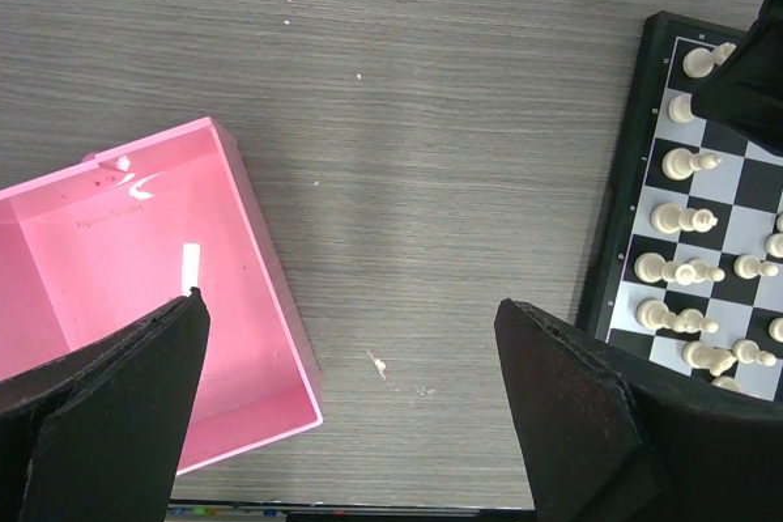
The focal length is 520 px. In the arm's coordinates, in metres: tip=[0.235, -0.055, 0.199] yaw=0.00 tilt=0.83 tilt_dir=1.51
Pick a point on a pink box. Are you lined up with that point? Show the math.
Pink box: pixel (64, 257)
Going straight down, the gripper lands at: (337, 262)
Error right in the picture ≈ -0.172 m
Error up in the picture ≈ 0.005 m
Picture right, in the arm's axes = (cos(yaw), sin(yaw)) = (cos(0.00), sin(0.00)) = (1.000, 0.000)
Picture up, in the arm's axes = (-sin(yaw), cos(yaw)) = (0.000, 1.000)
Move = error right × picture right + error up × picture up = -0.172 × (1.000, 0.000) + 0.005 × (0.000, 1.000) = (-0.172, 0.005) m
New position = tip + move = (0.235, -0.055) + (-0.172, 0.005) = (0.063, -0.050) m
Length of the move = √((-0.172)² + 0.005²) = 0.172 m
Lined up (within 0.02 m)? 0.172 ≥ 0.02, so no
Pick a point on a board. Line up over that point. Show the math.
Board: pixel (744, 189)
Going straight down, the gripper lands at: (337, 262)
Error right in the picture ≈ 0.265 m
Error up in the picture ≈ 0.049 m
Picture right, in the arm's axes = (cos(yaw), sin(yaw)) = (cos(0.00), sin(0.00)) = (1.000, 0.000)
Picture up, in the arm's axes = (-sin(yaw), cos(yaw)) = (0.000, 1.000)
Move = error right × picture right + error up × picture up = 0.265 × (1.000, 0.000) + 0.049 × (0.000, 1.000) = (0.265, 0.049) m
New position = tip + move = (0.235, -0.055) + (0.265, 0.049) = (0.500, -0.006) m
Length of the move = √(0.265² + 0.049²) = 0.269 m
Lined up already (within 0.02 m)? 0.269 ≥ 0.02, so no
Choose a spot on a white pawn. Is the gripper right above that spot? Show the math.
White pawn: pixel (680, 162)
Going straight down, the gripper lands at: (337, 262)
Error right in the picture ≈ 0.213 m
Error up in the picture ≈ 0.064 m
Picture right, in the arm's axes = (cos(yaw), sin(yaw)) = (cos(0.00), sin(0.00)) = (1.000, 0.000)
Picture up, in the arm's axes = (-sin(yaw), cos(yaw)) = (0.000, 1.000)
Move = error right × picture right + error up × picture up = 0.213 × (1.000, 0.000) + 0.064 × (0.000, 1.000) = (0.213, 0.064) m
New position = tip + move = (0.235, -0.055) + (0.213, 0.064) = (0.448, 0.009) m
Length of the move = √(0.213² + 0.064²) = 0.222 m
Lined up (within 0.02 m)? 0.222 ≥ 0.02, so no
